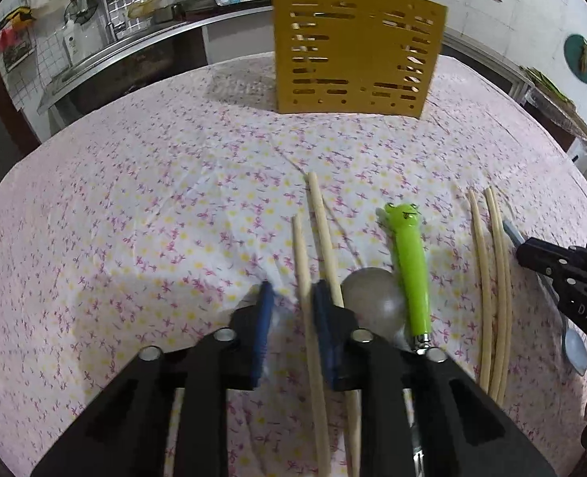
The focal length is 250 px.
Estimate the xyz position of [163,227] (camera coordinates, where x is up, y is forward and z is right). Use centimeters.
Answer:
(0.7, 14.3, -8.3)

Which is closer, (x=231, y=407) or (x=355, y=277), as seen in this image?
(x=231, y=407)

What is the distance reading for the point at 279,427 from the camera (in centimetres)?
9.1

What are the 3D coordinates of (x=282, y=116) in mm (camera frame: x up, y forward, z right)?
(110, 204, -10)

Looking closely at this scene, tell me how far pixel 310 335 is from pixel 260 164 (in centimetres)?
12.0

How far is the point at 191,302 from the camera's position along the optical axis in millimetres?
121

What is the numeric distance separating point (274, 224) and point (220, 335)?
3.28 inches

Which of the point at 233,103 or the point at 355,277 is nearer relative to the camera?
the point at 355,277

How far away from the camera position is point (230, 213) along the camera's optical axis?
149mm

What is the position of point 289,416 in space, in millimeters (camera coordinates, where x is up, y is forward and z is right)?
(-84, 94, -2)

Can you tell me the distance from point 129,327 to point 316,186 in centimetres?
14.6

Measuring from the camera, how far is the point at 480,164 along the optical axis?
0.184 metres

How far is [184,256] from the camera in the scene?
5.28 inches

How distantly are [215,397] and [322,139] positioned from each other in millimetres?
186

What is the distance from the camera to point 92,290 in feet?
0.392

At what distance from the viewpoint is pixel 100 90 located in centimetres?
52.1

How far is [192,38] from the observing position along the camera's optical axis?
61.8 centimetres

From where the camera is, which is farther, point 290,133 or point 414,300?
point 290,133

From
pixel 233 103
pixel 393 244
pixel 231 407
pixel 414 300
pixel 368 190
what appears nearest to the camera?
pixel 231 407

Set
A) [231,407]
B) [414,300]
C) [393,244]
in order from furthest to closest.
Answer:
[393,244] → [414,300] → [231,407]

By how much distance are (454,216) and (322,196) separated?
3.88 inches

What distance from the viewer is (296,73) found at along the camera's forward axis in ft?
0.577
